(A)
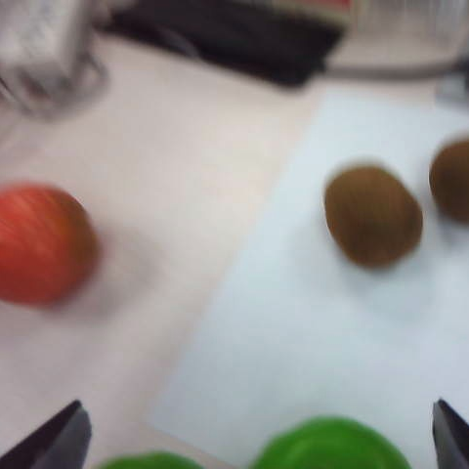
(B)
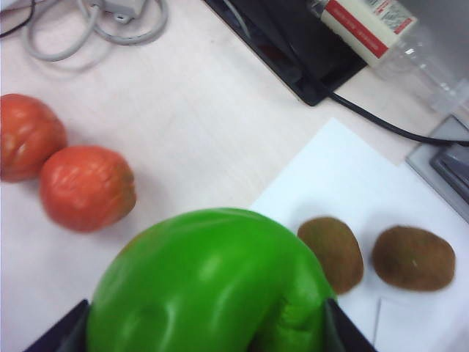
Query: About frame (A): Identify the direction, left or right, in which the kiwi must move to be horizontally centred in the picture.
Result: left
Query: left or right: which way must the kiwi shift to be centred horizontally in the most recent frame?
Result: left
